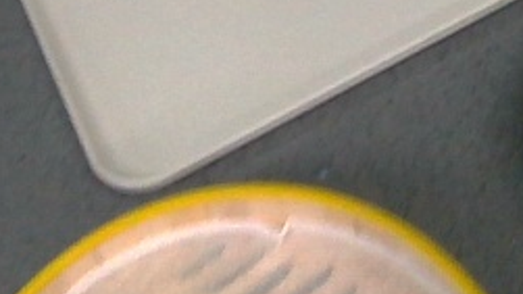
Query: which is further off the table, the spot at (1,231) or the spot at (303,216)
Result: spot at (303,216)
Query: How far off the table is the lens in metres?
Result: 0.339
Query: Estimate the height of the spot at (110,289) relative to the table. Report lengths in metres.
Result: 0.041
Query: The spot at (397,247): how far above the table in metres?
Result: 0.055
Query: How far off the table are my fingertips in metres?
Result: 0.254
